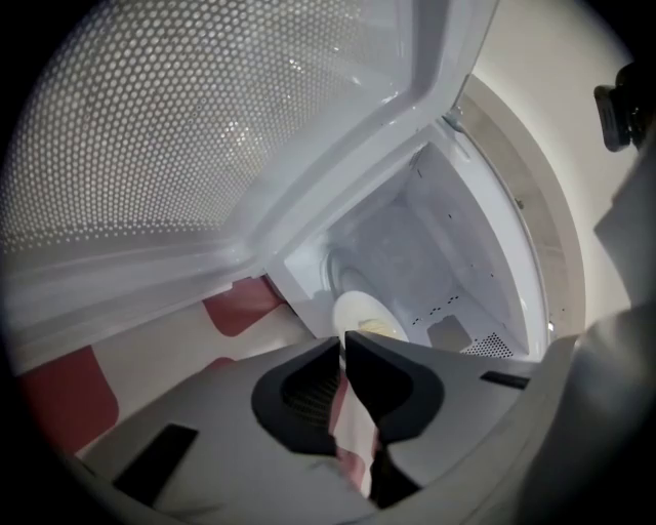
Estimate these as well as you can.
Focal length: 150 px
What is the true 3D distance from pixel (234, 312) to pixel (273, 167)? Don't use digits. Thirteen centimetres
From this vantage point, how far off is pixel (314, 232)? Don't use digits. Fourteen centimetres
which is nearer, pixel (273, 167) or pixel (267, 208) Pixel (273, 167)
